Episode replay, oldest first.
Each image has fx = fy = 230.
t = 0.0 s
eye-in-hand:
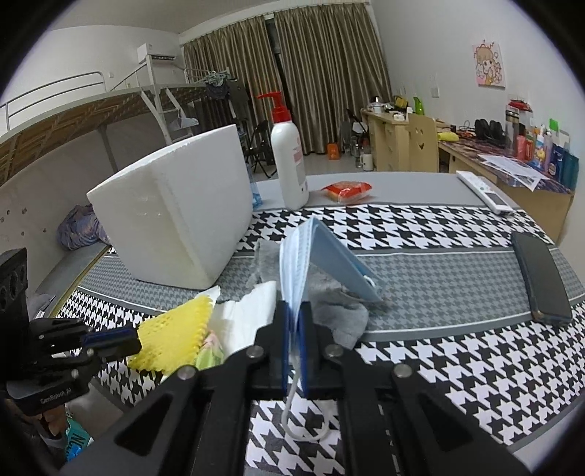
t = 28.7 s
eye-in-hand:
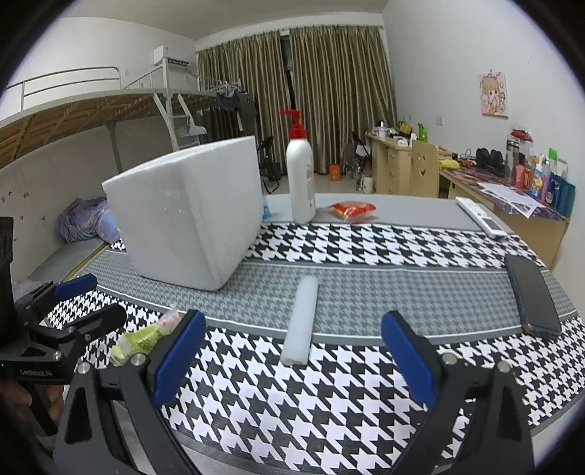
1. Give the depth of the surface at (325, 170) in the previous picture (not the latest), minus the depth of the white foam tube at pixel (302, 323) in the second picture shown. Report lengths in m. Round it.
2.56m
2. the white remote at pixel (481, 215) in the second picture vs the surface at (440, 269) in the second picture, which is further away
The white remote at pixel (481, 215) in the second picture
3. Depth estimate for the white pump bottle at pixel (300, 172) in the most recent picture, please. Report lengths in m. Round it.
0.35m
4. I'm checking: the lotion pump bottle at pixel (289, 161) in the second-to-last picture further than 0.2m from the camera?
Yes
